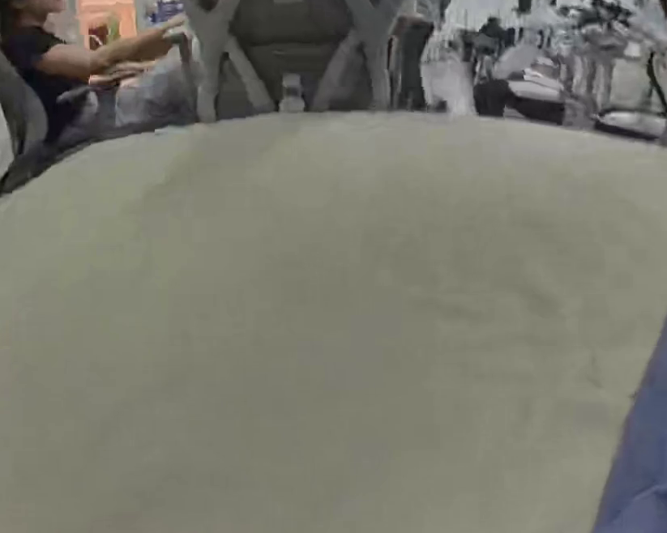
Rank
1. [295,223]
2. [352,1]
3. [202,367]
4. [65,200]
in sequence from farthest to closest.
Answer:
1. [352,1]
2. [65,200]
3. [295,223]
4. [202,367]

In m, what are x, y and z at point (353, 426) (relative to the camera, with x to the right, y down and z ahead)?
(0.008, 0.067, 0.185)

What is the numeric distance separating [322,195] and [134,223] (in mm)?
192

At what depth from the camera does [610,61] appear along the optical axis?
2.912 m

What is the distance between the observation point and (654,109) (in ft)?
8.224

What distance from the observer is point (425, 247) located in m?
0.341

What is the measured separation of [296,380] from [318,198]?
27.1cm

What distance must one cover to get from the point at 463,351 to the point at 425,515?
10.0cm

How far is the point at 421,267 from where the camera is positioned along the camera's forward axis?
1.018ft

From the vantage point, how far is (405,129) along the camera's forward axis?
767mm

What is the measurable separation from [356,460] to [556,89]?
374.4 cm

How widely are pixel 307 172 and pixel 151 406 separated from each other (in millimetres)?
378

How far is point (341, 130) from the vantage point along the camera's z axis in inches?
30.41

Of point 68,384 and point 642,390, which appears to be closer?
point 642,390

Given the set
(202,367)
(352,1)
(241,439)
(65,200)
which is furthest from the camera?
(352,1)

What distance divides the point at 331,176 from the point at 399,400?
0.360 meters

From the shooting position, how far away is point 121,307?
30.6cm

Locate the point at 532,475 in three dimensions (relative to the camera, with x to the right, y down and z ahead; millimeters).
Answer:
(76, 79, 152)

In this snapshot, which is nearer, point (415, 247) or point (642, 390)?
point (642, 390)

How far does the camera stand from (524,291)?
276 mm

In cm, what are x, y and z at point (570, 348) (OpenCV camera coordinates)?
(12.6, 4.0, 22.1)

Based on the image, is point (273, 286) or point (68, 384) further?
point (273, 286)

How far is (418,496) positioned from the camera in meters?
0.150
